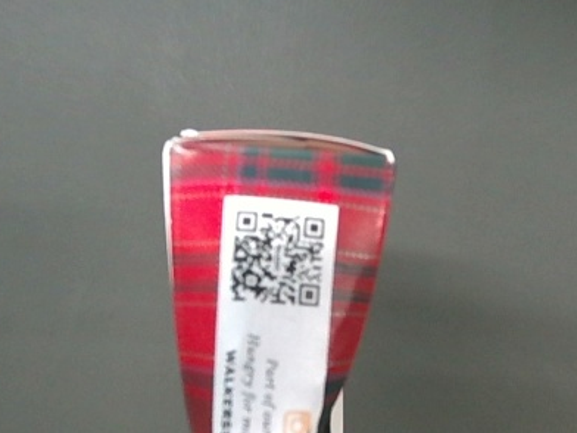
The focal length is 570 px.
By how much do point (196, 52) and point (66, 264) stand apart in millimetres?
173

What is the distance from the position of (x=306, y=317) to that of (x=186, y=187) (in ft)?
0.098

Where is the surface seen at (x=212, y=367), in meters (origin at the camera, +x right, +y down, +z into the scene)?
(-0.013, 0.026, 0.097)

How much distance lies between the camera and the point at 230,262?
96 millimetres

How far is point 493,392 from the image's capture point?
1.328 feet

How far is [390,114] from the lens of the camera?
0.392 metres

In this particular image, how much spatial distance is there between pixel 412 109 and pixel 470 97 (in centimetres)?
4.0

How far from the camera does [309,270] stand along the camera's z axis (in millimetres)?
95

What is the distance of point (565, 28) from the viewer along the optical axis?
0.385 m

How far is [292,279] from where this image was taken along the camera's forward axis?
9.5 cm

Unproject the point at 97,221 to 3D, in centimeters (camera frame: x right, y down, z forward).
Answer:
(-13.2, 0.4, 40.3)

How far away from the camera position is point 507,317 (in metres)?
0.401

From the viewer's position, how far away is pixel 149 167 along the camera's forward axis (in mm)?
399

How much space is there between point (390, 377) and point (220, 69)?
24.7 centimetres

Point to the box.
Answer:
(280,282)
